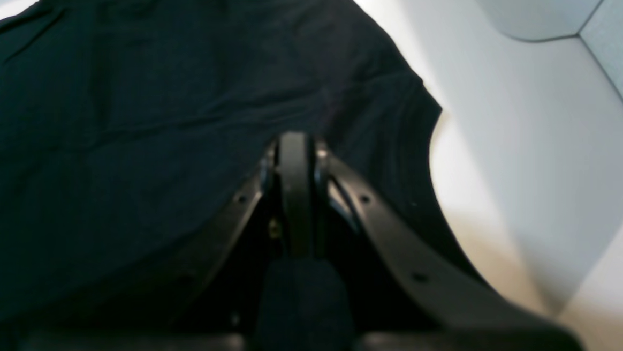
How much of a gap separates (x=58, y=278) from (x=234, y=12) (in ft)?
0.797

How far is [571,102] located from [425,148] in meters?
0.117

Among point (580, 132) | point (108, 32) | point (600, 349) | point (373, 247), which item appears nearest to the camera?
point (373, 247)

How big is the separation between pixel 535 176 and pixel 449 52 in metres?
0.114

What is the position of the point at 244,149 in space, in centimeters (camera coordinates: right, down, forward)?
(-4.7, -1.8, 20.4)

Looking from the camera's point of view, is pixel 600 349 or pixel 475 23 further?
pixel 475 23

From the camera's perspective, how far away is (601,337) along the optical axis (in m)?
0.152

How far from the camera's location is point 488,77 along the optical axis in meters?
0.225

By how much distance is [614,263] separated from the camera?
16.8 centimetres

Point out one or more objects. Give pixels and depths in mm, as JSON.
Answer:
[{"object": "T-shirt", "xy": [123, 105], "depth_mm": 224}]

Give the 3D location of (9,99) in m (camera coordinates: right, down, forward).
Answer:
(-0.249, -0.063, 0.233)

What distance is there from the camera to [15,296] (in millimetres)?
165

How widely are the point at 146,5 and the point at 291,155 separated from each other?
0.908 feet

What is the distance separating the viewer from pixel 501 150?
200mm

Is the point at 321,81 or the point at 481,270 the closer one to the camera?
the point at 481,270

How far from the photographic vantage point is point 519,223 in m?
0.179

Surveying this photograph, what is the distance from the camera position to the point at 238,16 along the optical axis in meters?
0.261

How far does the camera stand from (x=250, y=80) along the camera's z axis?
9.06 inches
